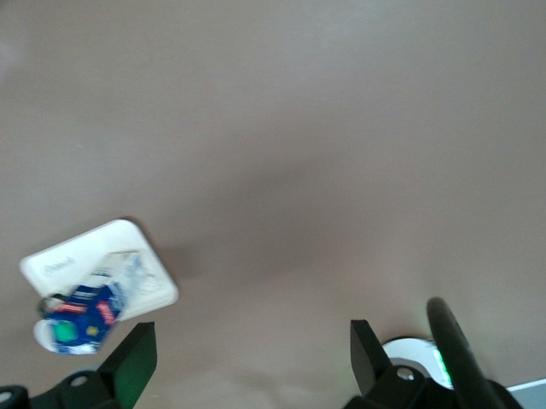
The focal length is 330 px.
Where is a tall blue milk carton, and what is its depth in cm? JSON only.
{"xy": [80, 321], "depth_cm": 52.9}
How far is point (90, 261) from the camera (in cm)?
72.5
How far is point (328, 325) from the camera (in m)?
0.743
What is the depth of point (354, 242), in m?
0.658
